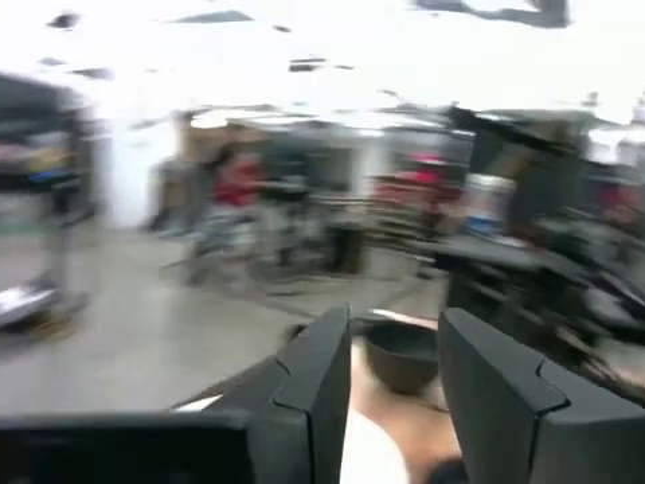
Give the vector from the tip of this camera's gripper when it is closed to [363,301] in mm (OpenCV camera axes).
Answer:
(379, 549, 4023)

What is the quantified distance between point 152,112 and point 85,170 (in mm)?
2032

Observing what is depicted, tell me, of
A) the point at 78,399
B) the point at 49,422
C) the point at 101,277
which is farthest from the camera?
the point at 101,277

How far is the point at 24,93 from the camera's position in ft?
9.01

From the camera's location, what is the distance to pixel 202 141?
4434mm

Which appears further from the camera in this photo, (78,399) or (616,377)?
(78,399)

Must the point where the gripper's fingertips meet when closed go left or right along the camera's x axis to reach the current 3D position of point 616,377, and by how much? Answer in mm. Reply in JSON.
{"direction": "right", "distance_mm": 474}

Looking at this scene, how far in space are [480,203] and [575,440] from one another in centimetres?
151.7

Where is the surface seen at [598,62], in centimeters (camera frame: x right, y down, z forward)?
(273.4, -177.9, 409.1)

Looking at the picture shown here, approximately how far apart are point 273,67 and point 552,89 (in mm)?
2917

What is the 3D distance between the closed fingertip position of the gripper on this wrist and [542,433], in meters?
0.06

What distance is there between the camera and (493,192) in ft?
4.74

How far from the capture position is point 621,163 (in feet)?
13.54

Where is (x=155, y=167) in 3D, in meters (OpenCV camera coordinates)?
(-1.808, -0.811, 4.885)

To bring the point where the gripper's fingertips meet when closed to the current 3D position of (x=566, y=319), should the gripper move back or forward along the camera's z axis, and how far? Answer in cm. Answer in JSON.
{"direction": "forward", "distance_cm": 45.2}

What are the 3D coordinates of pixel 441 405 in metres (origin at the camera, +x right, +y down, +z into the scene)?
(0.176, 0.241, 0.626)

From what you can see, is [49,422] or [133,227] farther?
[133,227]

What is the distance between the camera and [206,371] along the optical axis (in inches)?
101.23

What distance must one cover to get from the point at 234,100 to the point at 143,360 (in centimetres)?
311.6

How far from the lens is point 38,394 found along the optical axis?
7.224ft

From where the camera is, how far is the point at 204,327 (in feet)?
10.62

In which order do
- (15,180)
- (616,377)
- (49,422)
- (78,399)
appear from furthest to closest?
(15,180) > (78,399) > (616,377) > (49,422)

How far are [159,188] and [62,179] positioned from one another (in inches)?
83.20

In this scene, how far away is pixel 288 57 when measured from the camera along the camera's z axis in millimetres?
4689

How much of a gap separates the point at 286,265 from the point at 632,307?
3858mm

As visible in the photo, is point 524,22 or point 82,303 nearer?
point 82,303

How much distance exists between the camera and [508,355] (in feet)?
0.23
